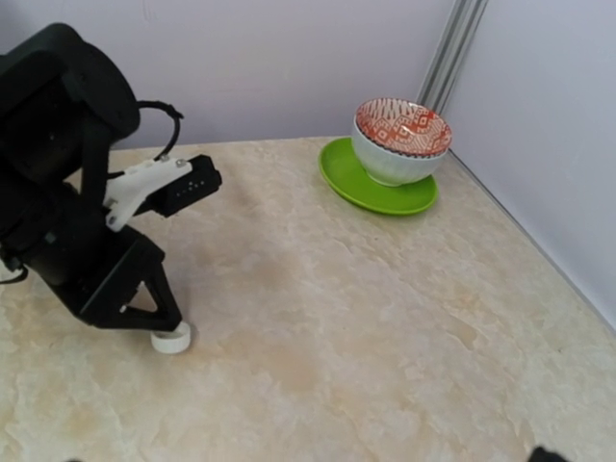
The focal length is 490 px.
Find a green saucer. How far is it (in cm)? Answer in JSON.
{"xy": [343, 170], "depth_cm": 60.1}
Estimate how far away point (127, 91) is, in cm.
25.9
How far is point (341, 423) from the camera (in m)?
0.36
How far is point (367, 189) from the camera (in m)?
0.59
